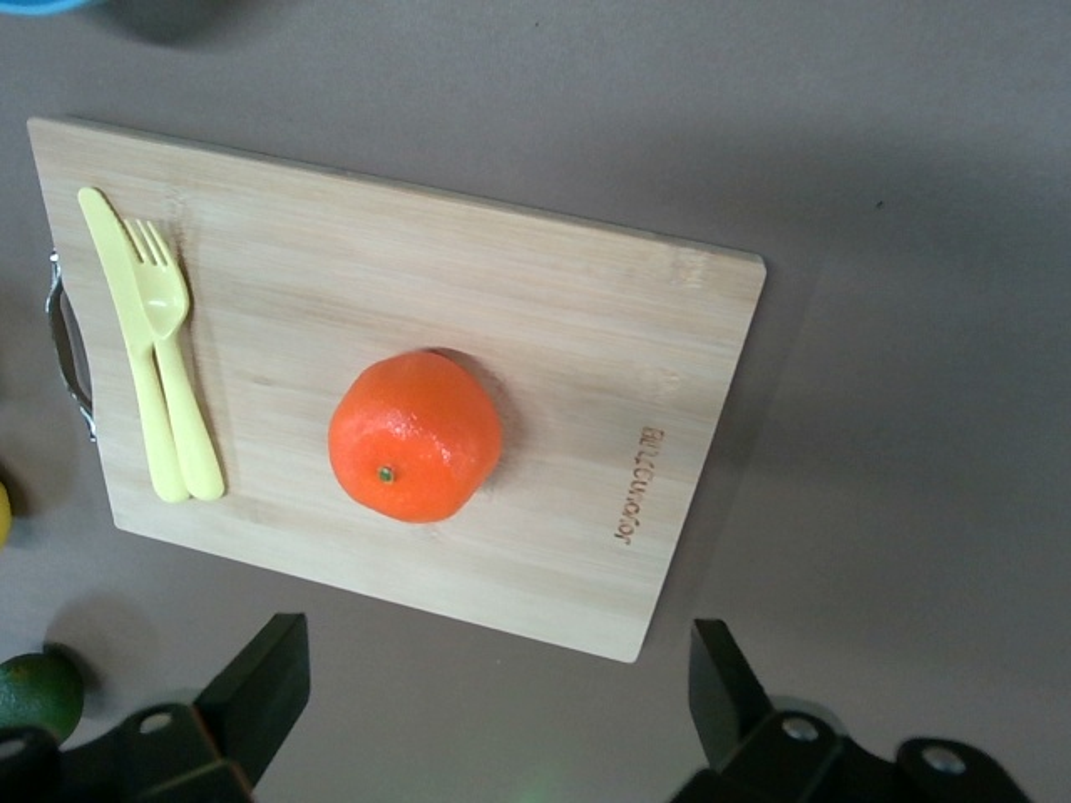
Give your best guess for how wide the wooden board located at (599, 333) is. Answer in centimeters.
32.4cm or so.

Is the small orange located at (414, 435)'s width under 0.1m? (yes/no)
yes

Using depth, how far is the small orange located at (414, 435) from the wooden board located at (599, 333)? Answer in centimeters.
Estimated: 9.2cm.

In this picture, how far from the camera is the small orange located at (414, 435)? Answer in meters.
Close to 0.265m.

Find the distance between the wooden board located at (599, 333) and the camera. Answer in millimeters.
I'd say 286mm.

